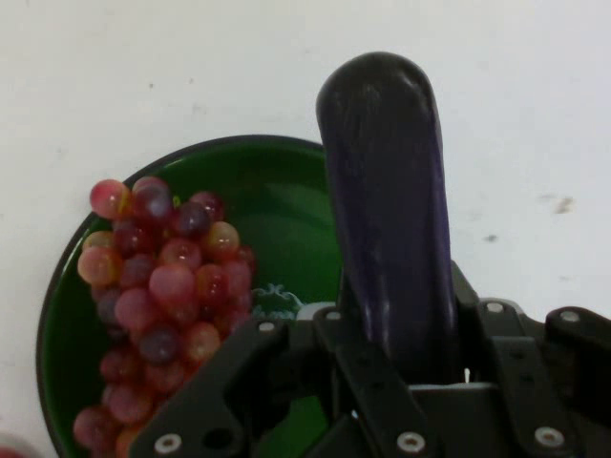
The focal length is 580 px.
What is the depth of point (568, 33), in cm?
36.8
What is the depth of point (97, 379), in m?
0.319
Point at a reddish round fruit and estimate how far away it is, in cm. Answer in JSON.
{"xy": [98, 267], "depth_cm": 29.4}
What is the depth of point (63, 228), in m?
0.345
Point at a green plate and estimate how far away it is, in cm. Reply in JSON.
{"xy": [270, 181], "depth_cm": 33.6}
